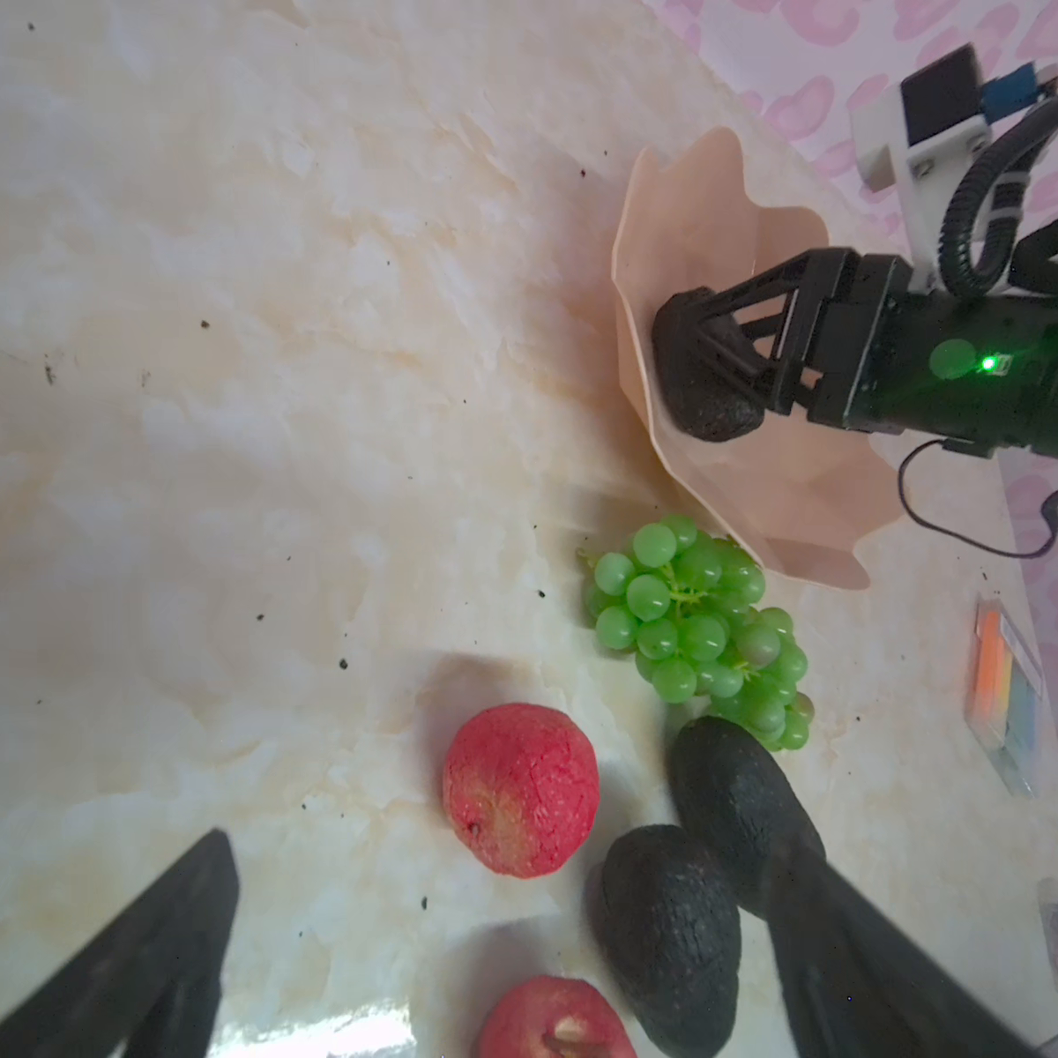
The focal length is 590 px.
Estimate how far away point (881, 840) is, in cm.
39.1
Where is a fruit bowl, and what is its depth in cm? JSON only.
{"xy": [795, 487], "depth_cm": 38.2}
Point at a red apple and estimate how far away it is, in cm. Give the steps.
Location: (555, 1019)
Opposite edges: (488, 1017), (617, 1017)
Size in the image = 617 - 488 = 129 px
Physical size ~ 4.5 cm
Distance from the camera = focal length * physical size / size in the image = 590 * 4.5 / 129 = 20.6 cm
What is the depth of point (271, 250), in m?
0.241
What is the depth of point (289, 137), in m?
0.258
